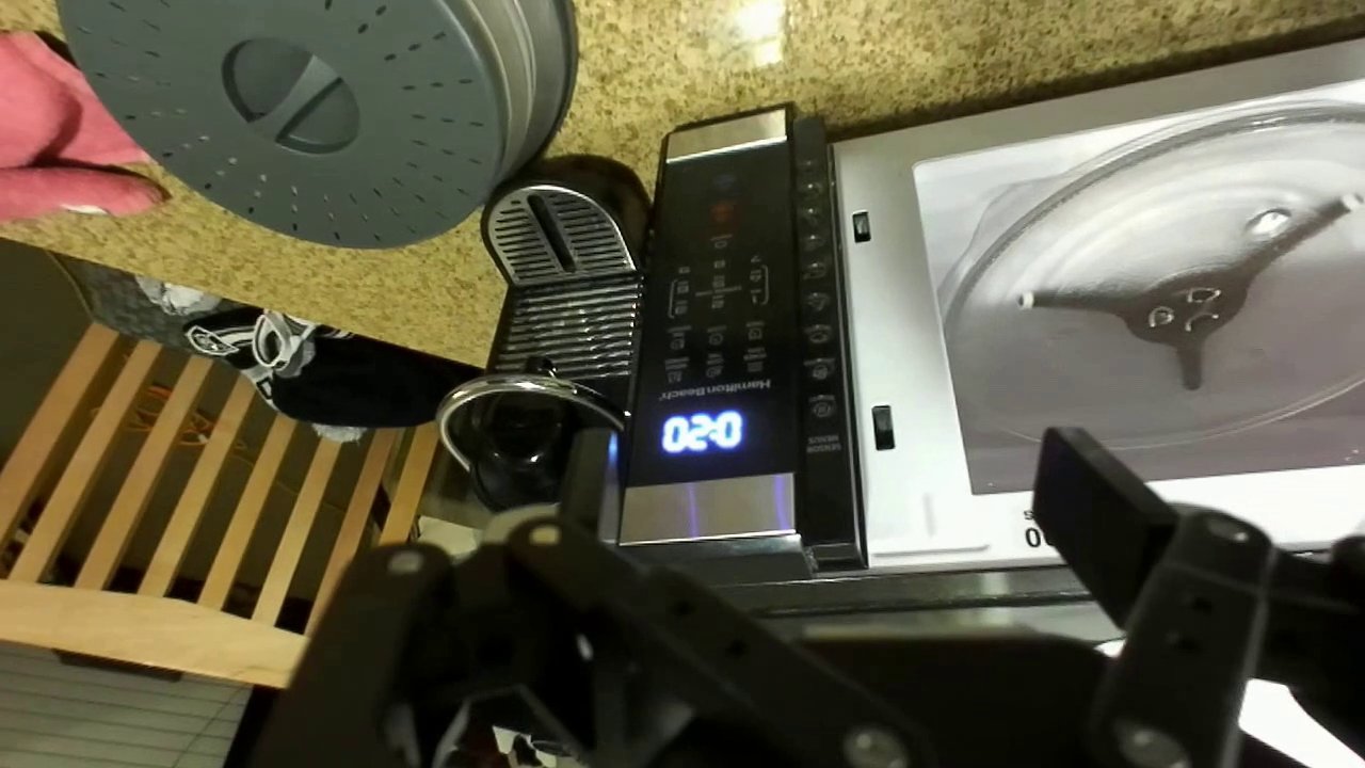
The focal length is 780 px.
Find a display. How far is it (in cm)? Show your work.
Position in the image: (699, 433)
Edge pixels: (662, 435), (742, 429)
Apparent size = √((742 - 662)² + (435 - 429)²) = 80 px
Real size ≈ 3.5 cm
Distance = focal length · real size / apparent size = 780 · 3.5 / 80 = 34.1 cm
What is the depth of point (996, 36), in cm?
43.3
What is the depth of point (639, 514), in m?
0.316
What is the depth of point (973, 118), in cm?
45.1
